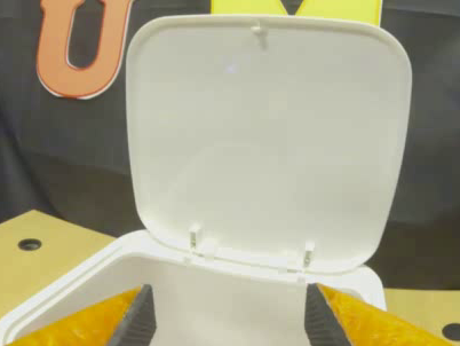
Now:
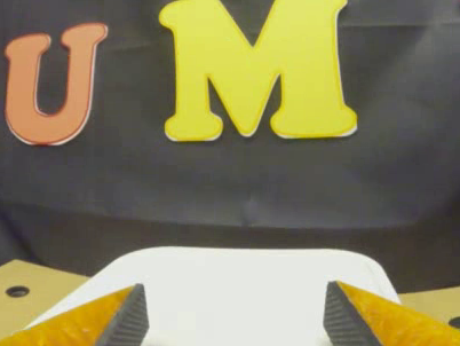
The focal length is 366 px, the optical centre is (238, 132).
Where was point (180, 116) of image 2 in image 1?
hidden
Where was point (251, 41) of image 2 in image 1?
[290, 13]
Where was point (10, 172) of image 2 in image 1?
[36, 122]
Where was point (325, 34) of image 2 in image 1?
[368, 14]
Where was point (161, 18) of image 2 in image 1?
out of view
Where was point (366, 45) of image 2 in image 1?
[410, 30]
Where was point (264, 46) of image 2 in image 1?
[304, 19]
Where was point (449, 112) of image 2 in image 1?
out of view
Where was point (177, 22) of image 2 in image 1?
out of view
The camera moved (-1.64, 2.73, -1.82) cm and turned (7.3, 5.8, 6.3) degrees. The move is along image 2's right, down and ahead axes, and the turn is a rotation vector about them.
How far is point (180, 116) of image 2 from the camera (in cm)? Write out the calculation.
Same point in image 1: hidden, so can't triangulate
Depth by eye ≈ 68.7 cm
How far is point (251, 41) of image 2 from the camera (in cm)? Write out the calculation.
Same point in image 1: (290, 13)
Lens distortion: too large to triangulate
Depth by eye ≈ 64.6 cm
